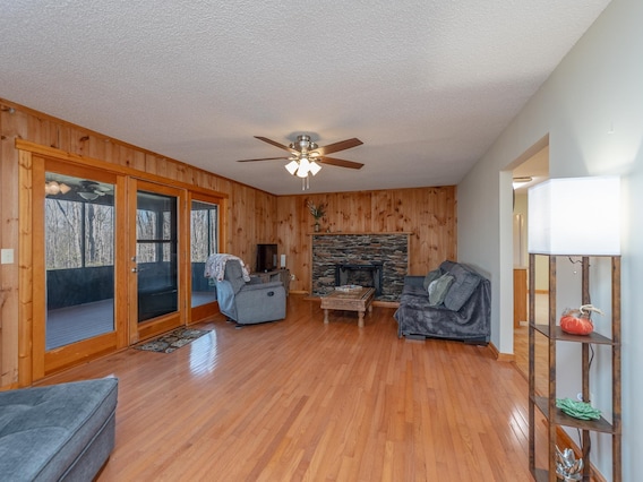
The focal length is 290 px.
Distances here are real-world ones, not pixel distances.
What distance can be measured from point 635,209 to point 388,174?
12.6 ft

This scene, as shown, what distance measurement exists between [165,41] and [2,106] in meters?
1.94

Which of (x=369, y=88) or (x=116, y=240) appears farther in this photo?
(x=116, y=240)

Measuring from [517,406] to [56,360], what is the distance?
411cm

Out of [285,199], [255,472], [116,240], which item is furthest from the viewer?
[285,199]

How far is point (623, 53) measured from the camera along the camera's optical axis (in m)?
1.28

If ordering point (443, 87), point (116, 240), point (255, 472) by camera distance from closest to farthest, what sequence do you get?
1. point (255, 472)
2. point (443, 87)
3. point (116, 240)

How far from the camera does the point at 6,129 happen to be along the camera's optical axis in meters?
2.50

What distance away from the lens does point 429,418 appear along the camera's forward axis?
6.80ft

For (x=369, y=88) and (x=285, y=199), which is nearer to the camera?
(x=369, y=88)

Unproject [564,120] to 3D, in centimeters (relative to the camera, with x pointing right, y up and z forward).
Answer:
(150, 74, 177)

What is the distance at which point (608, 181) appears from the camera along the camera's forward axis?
4.16ft

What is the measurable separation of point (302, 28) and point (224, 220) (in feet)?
13.5

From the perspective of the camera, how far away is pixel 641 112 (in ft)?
3.86

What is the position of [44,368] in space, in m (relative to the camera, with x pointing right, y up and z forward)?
(-2.58, -1.19, 2.76)

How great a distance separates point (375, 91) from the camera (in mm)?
2183

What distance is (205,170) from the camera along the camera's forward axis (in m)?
4.67

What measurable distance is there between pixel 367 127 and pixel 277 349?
266cm

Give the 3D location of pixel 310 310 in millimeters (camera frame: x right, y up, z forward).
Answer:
(-198, -1307, 5469)

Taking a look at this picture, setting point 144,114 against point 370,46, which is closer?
point 370,46

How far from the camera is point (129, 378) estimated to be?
2.75 m

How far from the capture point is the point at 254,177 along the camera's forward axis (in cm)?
515

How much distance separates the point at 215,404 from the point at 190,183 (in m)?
3.28
